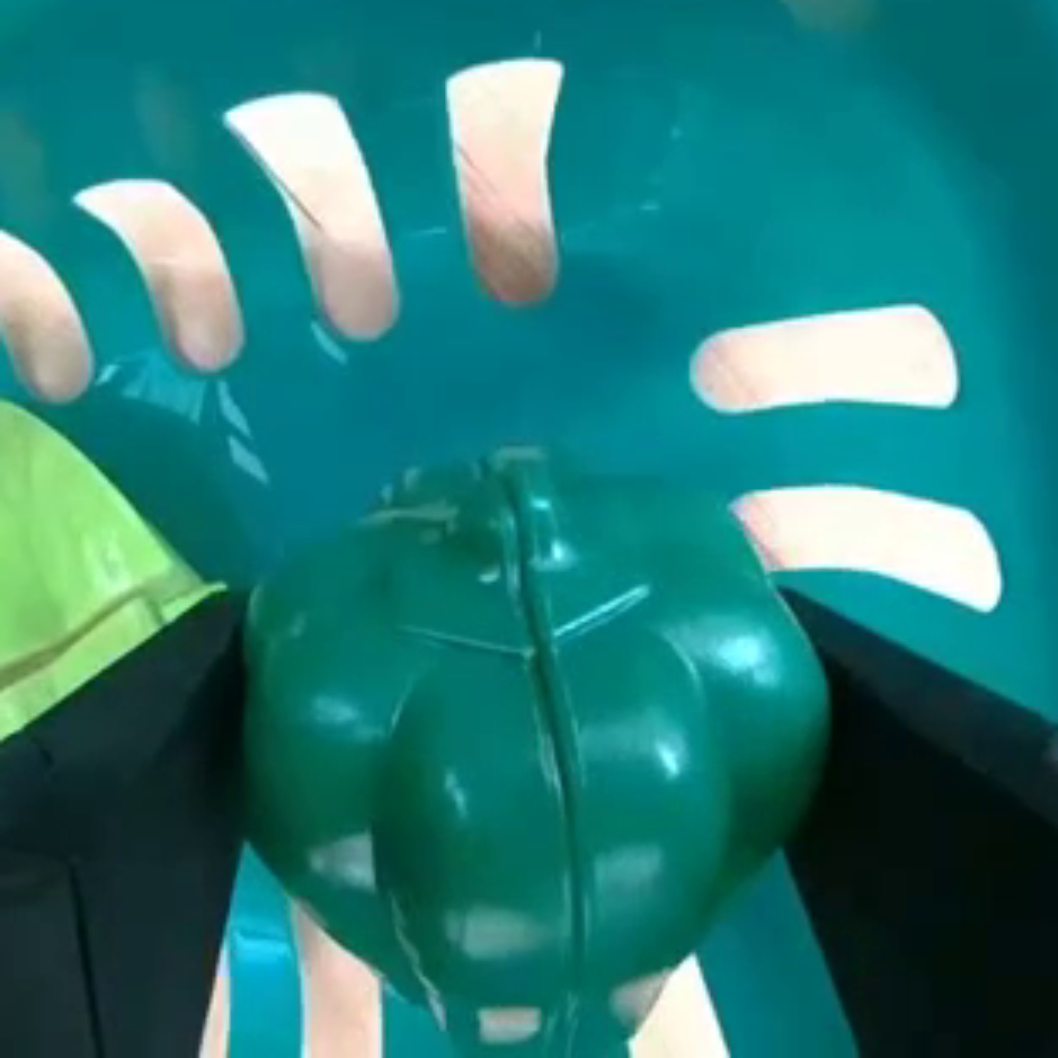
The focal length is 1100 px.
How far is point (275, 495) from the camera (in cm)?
18.3
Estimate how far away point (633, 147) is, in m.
0.14
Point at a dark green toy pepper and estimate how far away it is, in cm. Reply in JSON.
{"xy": [532, 701], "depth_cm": 7.7}
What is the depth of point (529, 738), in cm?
7.5
